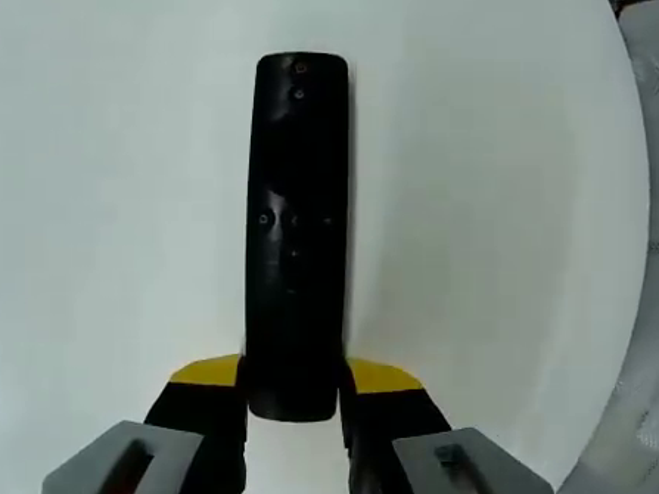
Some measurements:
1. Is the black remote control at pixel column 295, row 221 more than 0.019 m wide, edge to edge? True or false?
True.
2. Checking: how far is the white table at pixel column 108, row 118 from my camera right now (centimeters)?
The white table at pixel column 108, row 118 sits about 13.1 cm away.
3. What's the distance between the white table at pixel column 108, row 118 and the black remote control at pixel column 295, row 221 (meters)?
Best guess: 0.110 m.
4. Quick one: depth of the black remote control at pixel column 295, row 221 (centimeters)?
The camera is 10.6 cm from the black remote control at pixel column 295, row 221.
